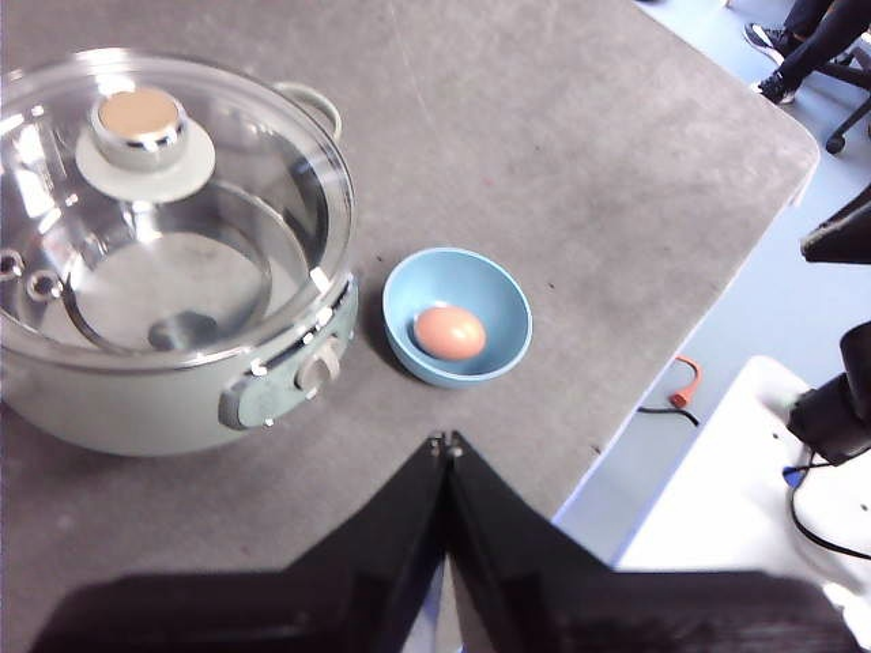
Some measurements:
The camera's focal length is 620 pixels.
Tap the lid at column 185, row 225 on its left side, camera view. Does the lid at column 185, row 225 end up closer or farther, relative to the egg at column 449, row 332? closer
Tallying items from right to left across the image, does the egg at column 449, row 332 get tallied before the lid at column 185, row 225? yes
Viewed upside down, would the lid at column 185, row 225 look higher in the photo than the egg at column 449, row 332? no
